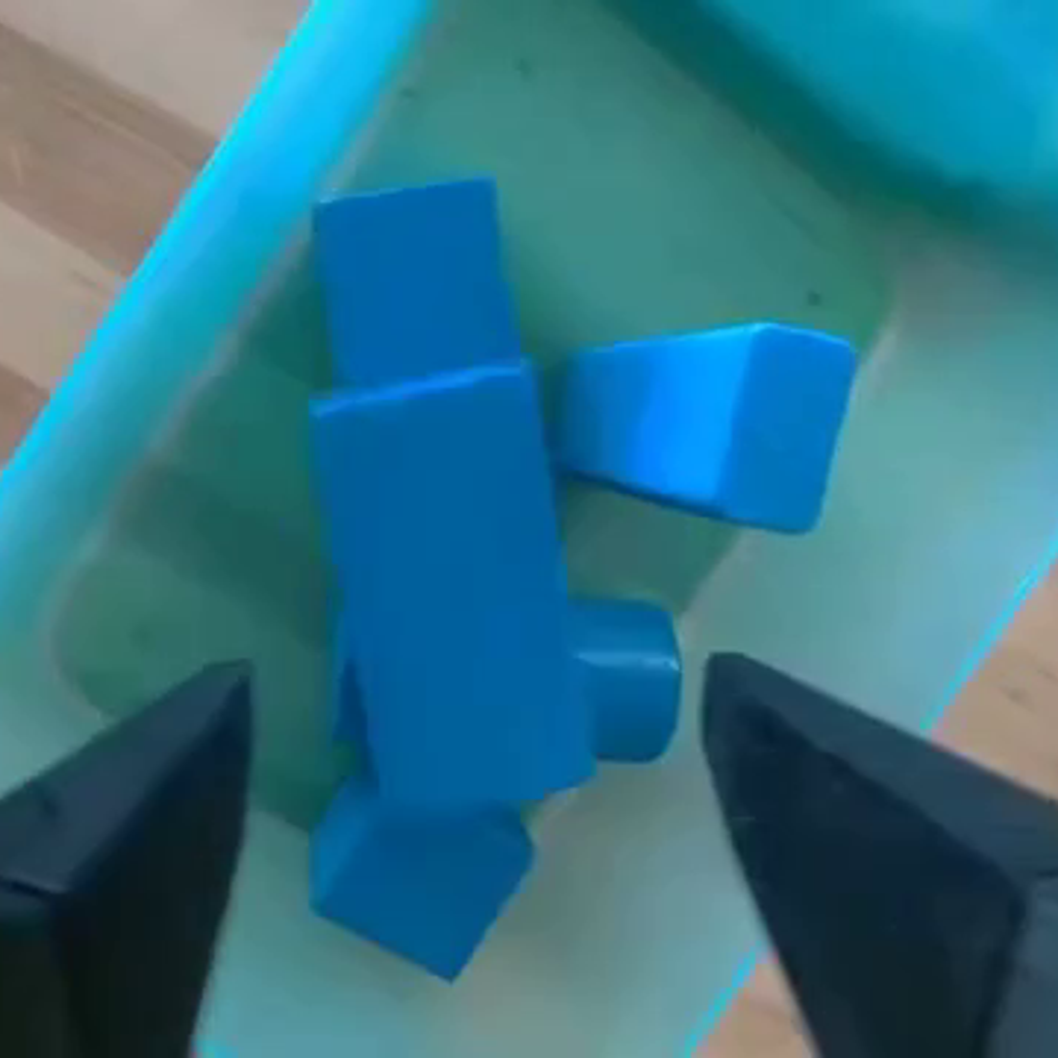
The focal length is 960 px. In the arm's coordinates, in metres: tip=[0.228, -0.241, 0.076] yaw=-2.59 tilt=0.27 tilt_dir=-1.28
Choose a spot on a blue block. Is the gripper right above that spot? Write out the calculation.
Blue block: pixel (703, 412)
Spot straight below the gripper: (415, 579)
Offset right in the picture ≈ 0.030 m
Offset up in the picture ≈ 0.032 m
Picture right, in the arm's axes = (cos(yaw), sin(yaw)) = (cos(-2.59), sin(-2.59)) = (-0.852, -0.524)
Picture up, in the arm's axes = (-sin(yaw), cos(yaw)) = (0.524, -0.852)
Move = offset right × picture right + offset up × picture up = 0.030 × (-0.852, -0.524) + 0.032 × (0.524, -0.852) = (-0.009, -0.043) m
New position = tip + move = (0.228, -0.241) + (-0.009, -0.043) = (0.219, -0.284) m
Distance to move = √((-0.009)² + (-0.043)²) = 0.044 m
Lined up (within 0.02 m)? 0.044 ≥ 0.02, so no
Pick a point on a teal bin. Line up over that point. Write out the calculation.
Teal bin: pixel (930, 177)
Spot straight below the gripper: (415, 579)
Offset right in the picture ≈ 0.096 m
Offset up in the picture ≈ 0.078 m
Picture right, in the arm's axes = (cos(yaw), sin(yaw)) = (cos(-2.59), sin(-2.59)) = (-0.852, -0.524)
Picture up, in the arm's axes = (-sin(yaw), cos(yaw)) = (0.524, -0.852)
Move = offset right × picture right + offset up × picture up = 0.096 × (-0.852, -0.524) + 0.078 × (0.524, -0.852) = (-0.041, -0.117) m
New position = tip + move = (0.228, -0.241) + (-0.041, -0.117) = (0.187, -0.358) m
Distance to move = √((-0.041)² + (-0.117)²) = 0.124 m
Lined up to begin with (within 0.02 m)? 0.124 ≥ 0.02, so no
